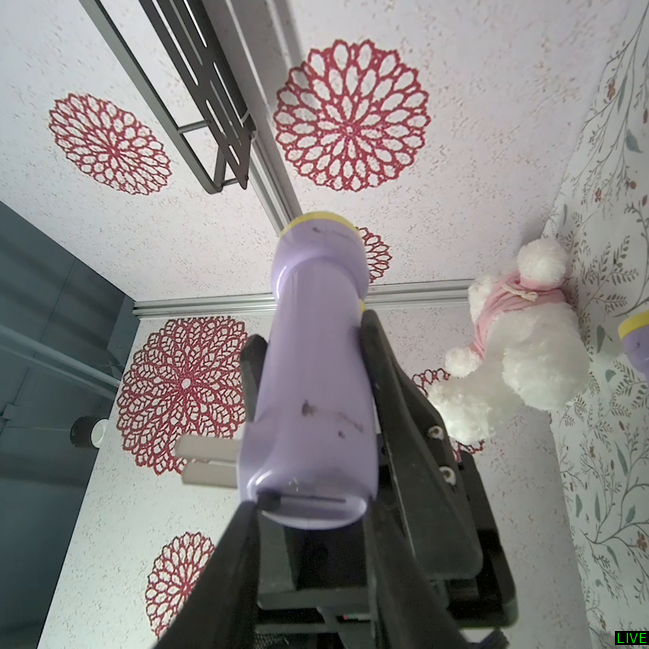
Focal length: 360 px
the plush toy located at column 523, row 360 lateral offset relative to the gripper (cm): right 20.5
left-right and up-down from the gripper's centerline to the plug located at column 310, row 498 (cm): left 0.1, up 1.3
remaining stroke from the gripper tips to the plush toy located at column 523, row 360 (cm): 24.0
